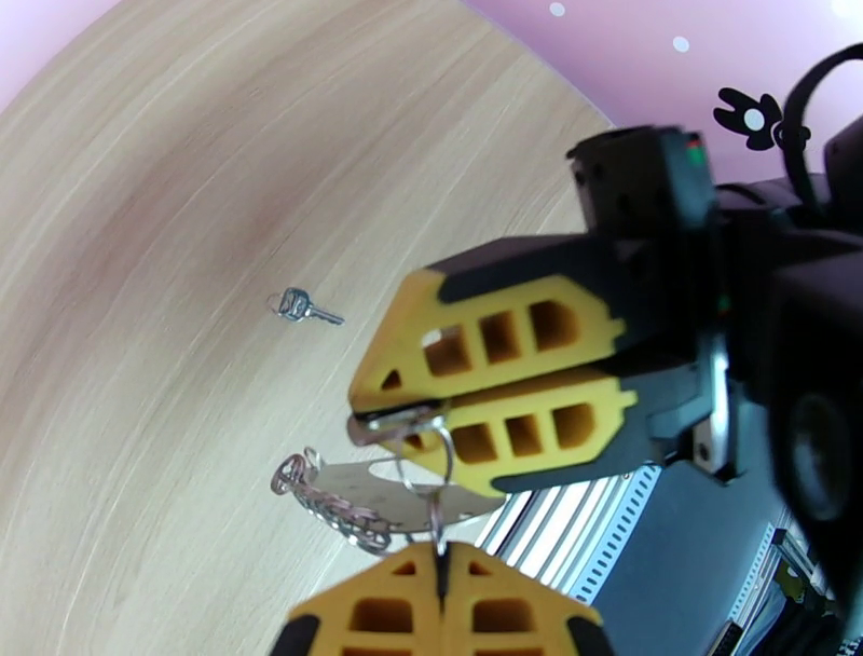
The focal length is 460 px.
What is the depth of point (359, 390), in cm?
10.1
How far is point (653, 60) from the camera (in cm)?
46.2
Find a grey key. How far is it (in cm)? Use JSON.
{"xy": [295, 305], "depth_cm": 34.6}
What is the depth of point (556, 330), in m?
0.10
